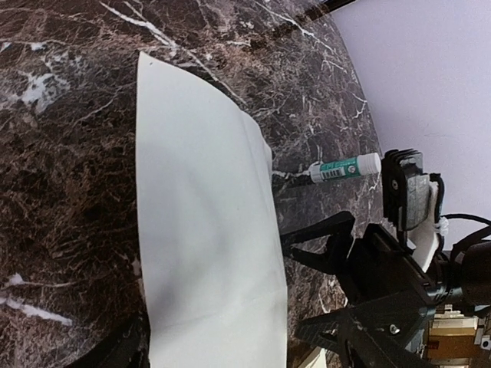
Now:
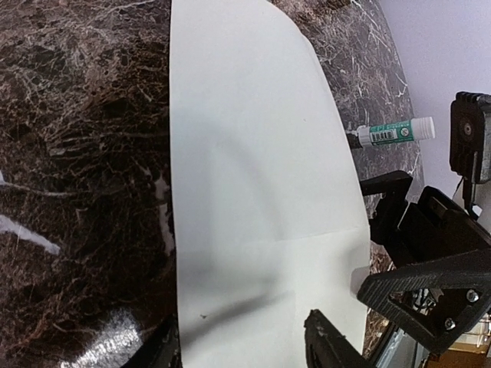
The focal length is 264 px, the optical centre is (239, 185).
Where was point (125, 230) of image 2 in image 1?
[116, 301]
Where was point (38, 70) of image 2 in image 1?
[28, 192]
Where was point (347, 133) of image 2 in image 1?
[298, 176]
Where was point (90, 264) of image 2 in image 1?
[94, 328]
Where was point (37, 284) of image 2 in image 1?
[60, 347]
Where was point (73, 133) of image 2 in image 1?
[65, 238]
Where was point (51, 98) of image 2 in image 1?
[43, 214]
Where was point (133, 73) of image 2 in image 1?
[101, 180]
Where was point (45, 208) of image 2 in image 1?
[57, 295]
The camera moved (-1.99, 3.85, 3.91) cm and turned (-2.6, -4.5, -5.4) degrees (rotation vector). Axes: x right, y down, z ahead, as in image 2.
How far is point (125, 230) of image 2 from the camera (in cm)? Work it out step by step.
Match in image 1: (116, 301)
Lens distortion: too large to triangulate
Depth: about 11.2 cm
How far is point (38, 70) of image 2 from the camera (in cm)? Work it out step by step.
Match in image 1: (28, 192)
Lens distortion: too large to triangulate
Depth: about 8.5 cm
